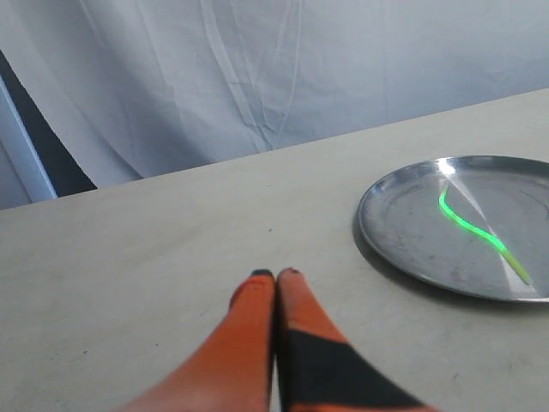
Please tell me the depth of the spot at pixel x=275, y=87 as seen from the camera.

It's roughly 82.5 cm from the lens.

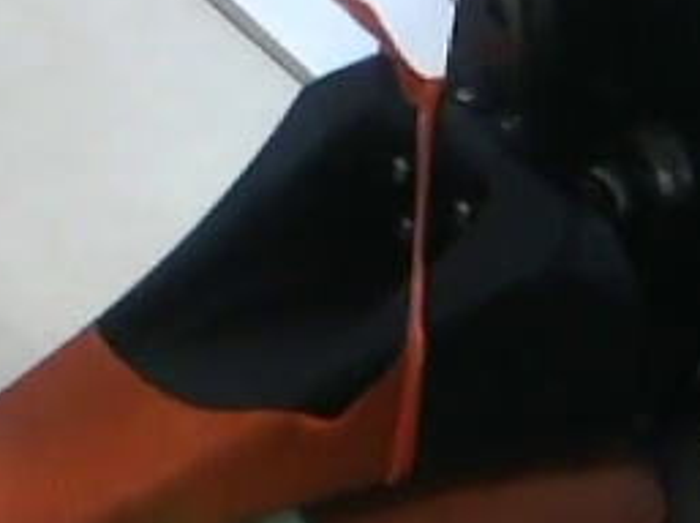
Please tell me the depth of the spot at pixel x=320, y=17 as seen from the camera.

It's roughly 100.8 cm from the lens.

